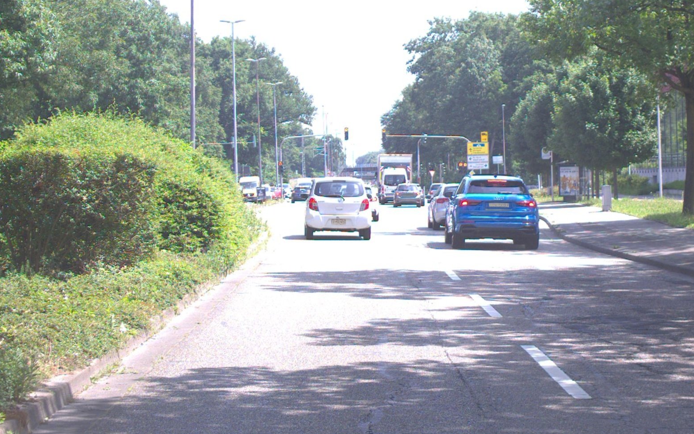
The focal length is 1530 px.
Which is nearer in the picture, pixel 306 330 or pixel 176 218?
pixel 306 330

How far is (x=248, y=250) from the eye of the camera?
24731 mm

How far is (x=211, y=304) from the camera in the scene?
17.7 metres

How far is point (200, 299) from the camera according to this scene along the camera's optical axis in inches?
689

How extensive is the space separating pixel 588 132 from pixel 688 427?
232 ft

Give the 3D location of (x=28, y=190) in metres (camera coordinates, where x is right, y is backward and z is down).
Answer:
(-3.66, -17.57, -0.30)

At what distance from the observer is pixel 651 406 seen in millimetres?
10172

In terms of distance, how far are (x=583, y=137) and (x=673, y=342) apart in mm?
65491

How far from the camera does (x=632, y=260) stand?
2752 cm

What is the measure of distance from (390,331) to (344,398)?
4.44m

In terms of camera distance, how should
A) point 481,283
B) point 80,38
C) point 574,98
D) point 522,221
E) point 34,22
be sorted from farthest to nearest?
point 574,98
point 80,38
point 34,22
point 522,221
point 481,283

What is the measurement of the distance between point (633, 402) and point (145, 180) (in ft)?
30.7

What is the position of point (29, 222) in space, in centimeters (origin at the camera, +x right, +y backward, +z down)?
(-368, -1768, 6)

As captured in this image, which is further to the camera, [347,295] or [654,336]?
[347,295]

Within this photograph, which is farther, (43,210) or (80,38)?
(80,38)

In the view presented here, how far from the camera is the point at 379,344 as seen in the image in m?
13.8

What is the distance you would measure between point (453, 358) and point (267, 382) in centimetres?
211

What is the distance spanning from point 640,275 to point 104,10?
5177 cm

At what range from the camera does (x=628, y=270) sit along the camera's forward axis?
24.7m

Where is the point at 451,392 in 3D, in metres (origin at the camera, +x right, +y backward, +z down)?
(0.73, -10.72, 1.22)

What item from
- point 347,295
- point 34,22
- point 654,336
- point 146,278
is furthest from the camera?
point 34,22

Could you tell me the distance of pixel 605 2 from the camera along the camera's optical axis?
3337cm

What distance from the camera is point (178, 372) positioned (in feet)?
38.6
